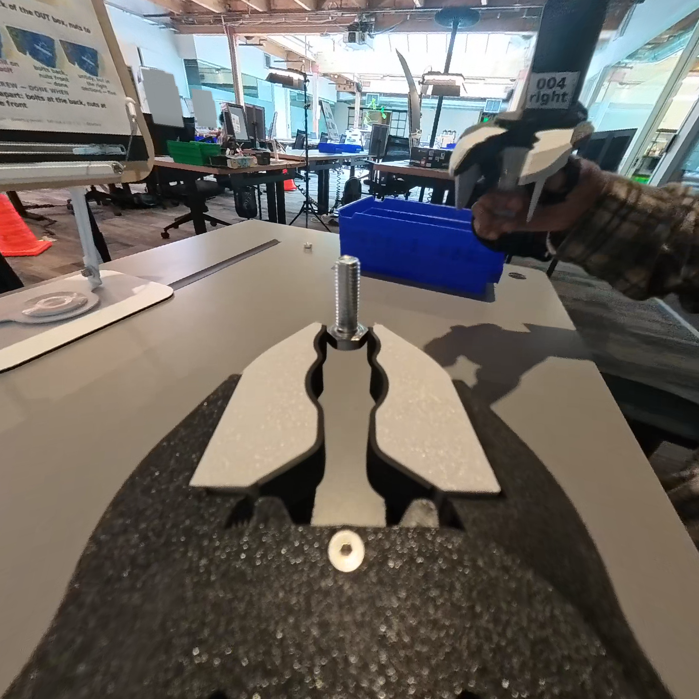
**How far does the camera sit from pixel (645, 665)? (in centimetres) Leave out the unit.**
4.2

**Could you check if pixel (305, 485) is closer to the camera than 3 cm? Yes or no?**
No

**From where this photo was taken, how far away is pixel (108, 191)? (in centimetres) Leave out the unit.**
380.3

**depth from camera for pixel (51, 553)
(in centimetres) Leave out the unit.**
16.7

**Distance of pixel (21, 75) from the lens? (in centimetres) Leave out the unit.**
27.2

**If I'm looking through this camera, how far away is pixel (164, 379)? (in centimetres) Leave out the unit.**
28.7

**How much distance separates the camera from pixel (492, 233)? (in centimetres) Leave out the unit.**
32.5

